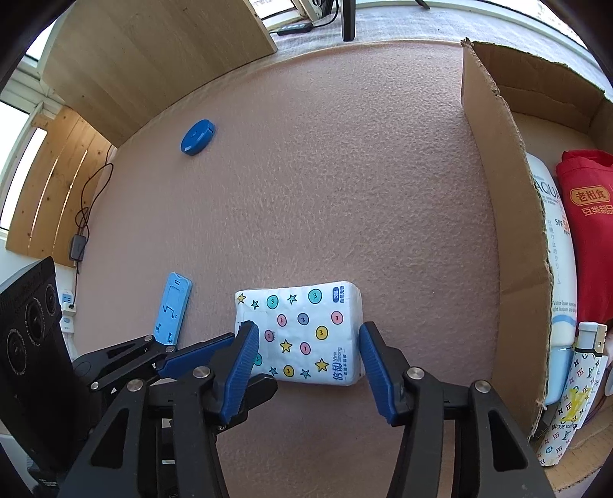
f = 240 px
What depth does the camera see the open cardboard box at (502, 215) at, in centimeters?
9.5
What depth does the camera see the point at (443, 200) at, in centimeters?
12.6
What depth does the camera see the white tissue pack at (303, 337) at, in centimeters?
11.7
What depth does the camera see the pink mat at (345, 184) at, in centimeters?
15.4
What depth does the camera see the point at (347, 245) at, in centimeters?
14.6
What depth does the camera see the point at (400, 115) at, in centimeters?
14.7
